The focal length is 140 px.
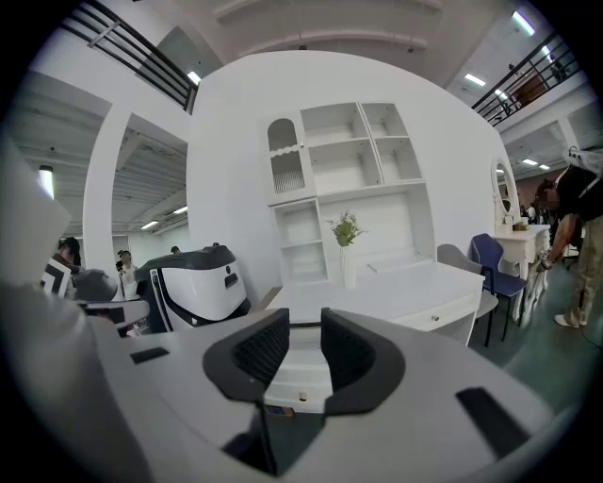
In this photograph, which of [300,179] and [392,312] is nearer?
[392,312]

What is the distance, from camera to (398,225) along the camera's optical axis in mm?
961

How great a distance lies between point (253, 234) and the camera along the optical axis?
1.113 m

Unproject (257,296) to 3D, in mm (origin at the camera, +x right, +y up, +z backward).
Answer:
(-399, -478, -1151)

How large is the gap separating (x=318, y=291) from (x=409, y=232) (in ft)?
2.739

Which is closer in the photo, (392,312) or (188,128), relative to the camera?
(392,312)

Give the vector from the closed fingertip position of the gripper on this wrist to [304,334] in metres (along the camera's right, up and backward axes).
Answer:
(0.010, -0.367, -0.470)

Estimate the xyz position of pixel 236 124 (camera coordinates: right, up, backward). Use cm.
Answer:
(-65.5, 111.7, -107.4)

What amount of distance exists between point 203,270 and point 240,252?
0.510 meters

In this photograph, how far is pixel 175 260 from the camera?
591 mm

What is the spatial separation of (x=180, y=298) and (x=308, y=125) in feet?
4.622

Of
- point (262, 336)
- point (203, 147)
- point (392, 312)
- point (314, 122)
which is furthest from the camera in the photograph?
point (203, 147)

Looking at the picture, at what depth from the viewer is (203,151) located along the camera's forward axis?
1161 millimetres

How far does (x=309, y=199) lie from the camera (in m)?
0.793

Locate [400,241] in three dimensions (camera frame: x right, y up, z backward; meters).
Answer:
(0.733, -0.007, -0.963)

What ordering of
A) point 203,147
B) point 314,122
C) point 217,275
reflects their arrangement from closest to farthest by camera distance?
point 217,275
point 314,122
point 203,147

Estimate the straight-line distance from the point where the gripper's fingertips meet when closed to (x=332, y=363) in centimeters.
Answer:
5.0

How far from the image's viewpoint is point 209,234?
1.195 m

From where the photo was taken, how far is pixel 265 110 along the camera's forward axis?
101.5 centimetres

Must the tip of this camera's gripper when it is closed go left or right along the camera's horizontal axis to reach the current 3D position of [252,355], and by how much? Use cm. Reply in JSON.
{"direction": "left", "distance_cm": 2.1}

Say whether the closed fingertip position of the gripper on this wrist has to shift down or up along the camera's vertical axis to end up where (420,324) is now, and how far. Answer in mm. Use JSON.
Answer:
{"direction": "down", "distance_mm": 267}

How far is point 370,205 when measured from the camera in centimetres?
98.4

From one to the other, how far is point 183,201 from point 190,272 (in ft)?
11.138

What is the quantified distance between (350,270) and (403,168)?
86.0 centimetres

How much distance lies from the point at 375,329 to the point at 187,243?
16.413 ft

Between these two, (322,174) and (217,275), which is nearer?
(217,275)

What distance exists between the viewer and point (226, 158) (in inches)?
43.82
